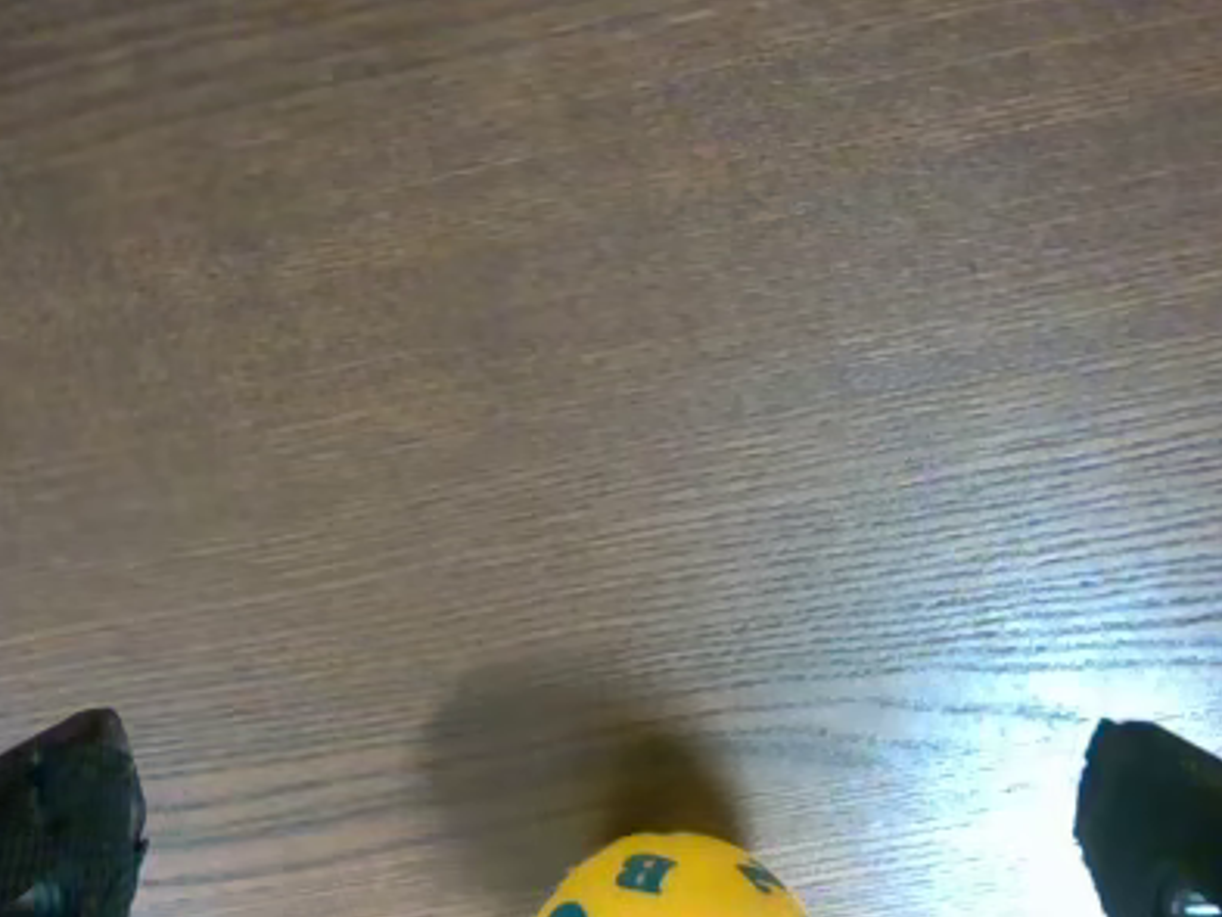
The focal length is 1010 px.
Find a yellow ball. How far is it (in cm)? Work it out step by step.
Location: (670, 899)
Edges: (551, 896), (794, 896)
Apparent size = 794 - 551 = 243 px
Actual size ≈ 4.9 cm
Depth = focal length · actual size / apparent size = 1010 · 4.9 / 243 = 20.4 cm
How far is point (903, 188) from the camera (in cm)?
21.0
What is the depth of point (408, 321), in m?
0.214
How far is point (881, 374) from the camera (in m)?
0.217
